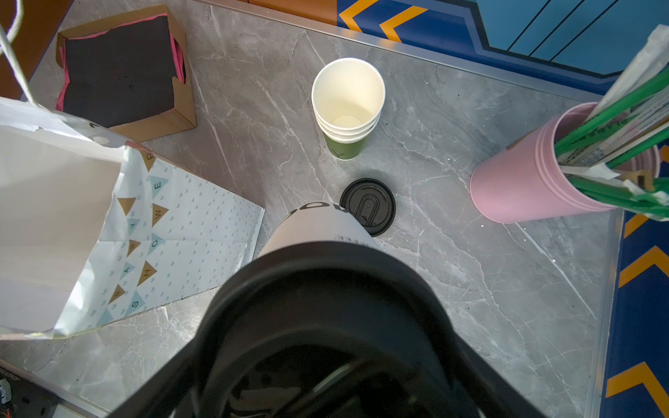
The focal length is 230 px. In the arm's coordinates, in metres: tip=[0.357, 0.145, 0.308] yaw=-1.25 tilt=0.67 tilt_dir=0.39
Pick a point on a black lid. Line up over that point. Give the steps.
Black lid: at (368, 199)
Where the gripper would land: (338, 276)
Error right in the picture ≈ 0.047 m
Error up in the picture ≈ 0.112 m
Picture right, in the arm's axes = (cos(yaw), sin(yaw)) = (cos(-1.25), sin(-1.25)) = (0.315, -0.949)
Picture up, in the arm's axes = (-sin(yaw), cos(yaw)) = (0.949, 0.315)
Move = error right × picture right + error up × picture up = 0.047 × (0.315, -0.949) + 0.112 × (0.949, 0.315) = (0.121, -0.009) m
Target = tip + move = (0.357, 0.145) + (0.121, -0.009) = (0.478, 0.136) m
Length of the move = √(0.121² + (-0.009)²) = 0.121 m
Lined up before the move (within 0.02 m)? 0.121 ≥ 0.02, so no
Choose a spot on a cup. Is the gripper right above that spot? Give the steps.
Cup: at (349, 87)
Where the gripper would land: (338, 276)
Error right in the picture ≈ 0.017 m
Error up in the picture ≈ 0.229 m
Picture right, in the arm's axes = (cos(yaw), sin(yaw)) = (cos(-1.25), sin(-1.25)) = (0.315, -0.949)
Picture up, in the arm's axes = (-sin(yaw), cos(yaw)) = (0.949, 0.315)
Move = error right × picture right + error up × picture up = 0.017 × (0.315, -0.949) + 0.229 × (0.949, 0.315) = (0.223, 0.056) m
Target = tip + move = (0.357, 0.145) + (0.223, 0.056) = (0.580, 0.201) m
Length of the move = √(0.223² + 0.056²) = 0.230 m
Lined up (within 0.02 m)? 0.230 ≥ 0.02, so no
